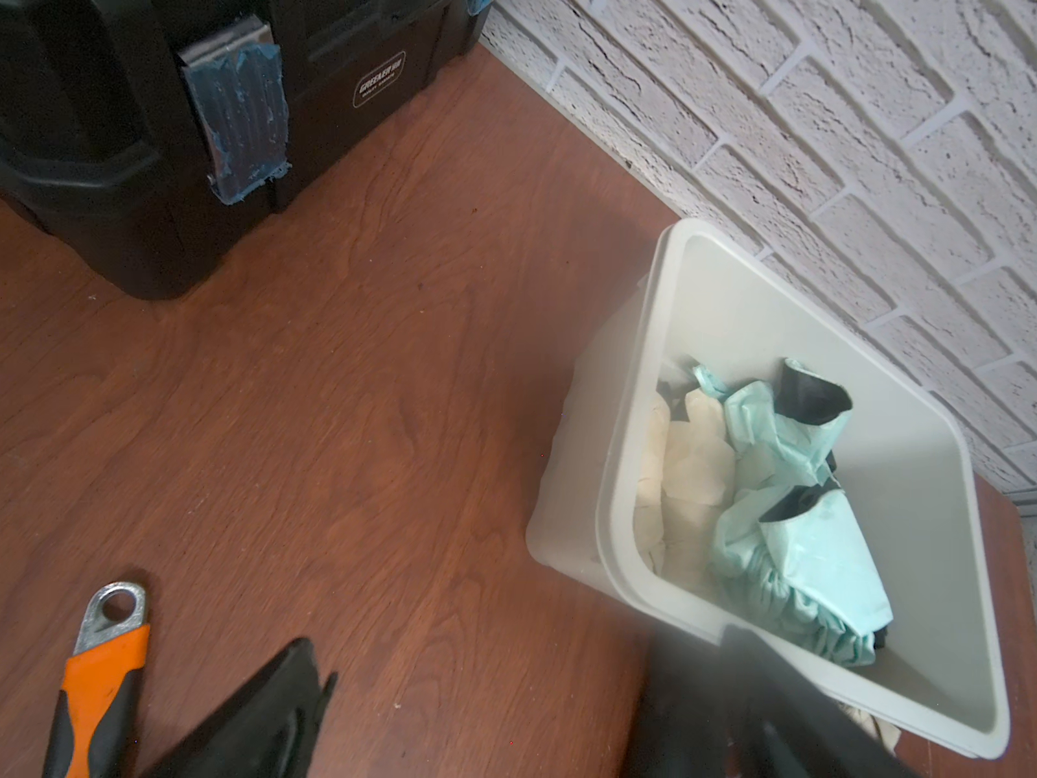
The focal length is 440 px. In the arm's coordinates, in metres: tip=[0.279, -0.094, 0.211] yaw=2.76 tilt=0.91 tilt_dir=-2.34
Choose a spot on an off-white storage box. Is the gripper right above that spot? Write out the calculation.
Off-white storage box: at (615, 513)
Where the gripper would land: (383, 599)
Error right in the picture ≈ 0.067 m
Error up in the picture ≈ 0.035 m
Picture right, in the arm's axes = (cos(yaw), sin(yaw)) = (cos(2.76), sin(2.76)) = (-0.928, 0.372)
Picture up, in the arm's axes = (-sin(yaw), cos(yaw)) = (-0.372, -0.928)
Move = error right * picture right + error up * picture up = 0.067 * (-0.928, 0.372) + 0.035 * (-0.372, -0.928) = (-0.075, -0.008) m
Goal = tip + move = (0.279, -0.094) + (-0.075, -0.008) = (0.204, -0.102) m
Length of the move = sqrt((-0.075)^2 + (-0.008)^2) = 0.075 m
Lined up (within 0.02 m)? 0.075 >= 0.02, so no
